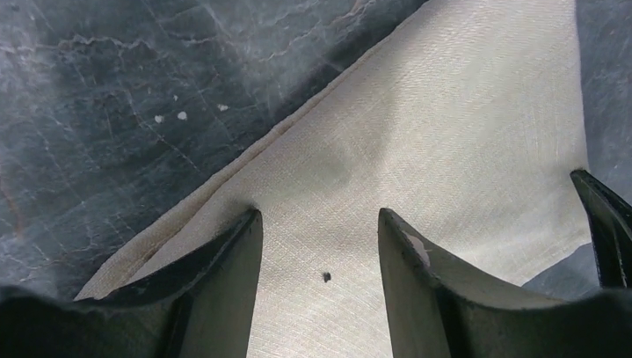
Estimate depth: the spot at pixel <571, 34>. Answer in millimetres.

approx. 182 mm

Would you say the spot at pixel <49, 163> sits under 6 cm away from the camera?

no

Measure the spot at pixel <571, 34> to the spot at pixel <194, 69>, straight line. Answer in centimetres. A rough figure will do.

approx. 18 cm

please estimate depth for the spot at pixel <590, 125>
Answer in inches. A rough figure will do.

approx. 10 in

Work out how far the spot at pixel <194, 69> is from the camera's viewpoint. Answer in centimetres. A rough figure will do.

approx. 12 cm

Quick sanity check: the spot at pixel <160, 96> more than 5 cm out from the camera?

yes

